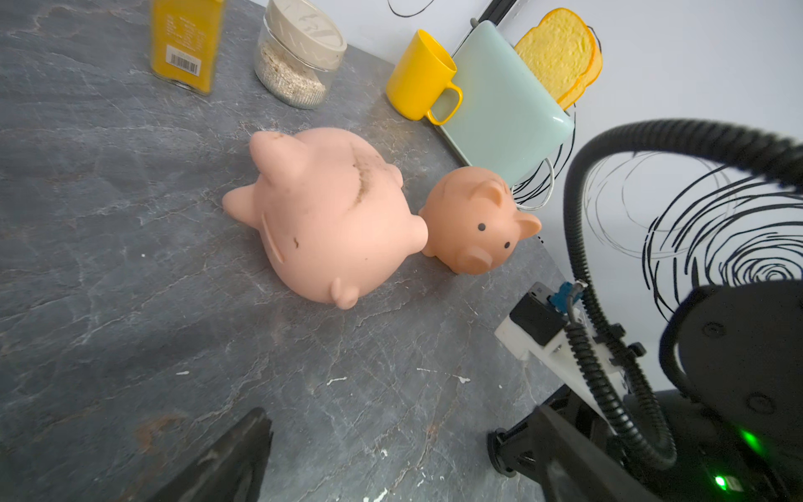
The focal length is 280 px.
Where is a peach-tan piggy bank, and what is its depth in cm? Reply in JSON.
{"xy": [324, 206], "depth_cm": 15.1}
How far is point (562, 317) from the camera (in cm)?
18.7
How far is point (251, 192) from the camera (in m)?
0.171
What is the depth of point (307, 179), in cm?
15.2
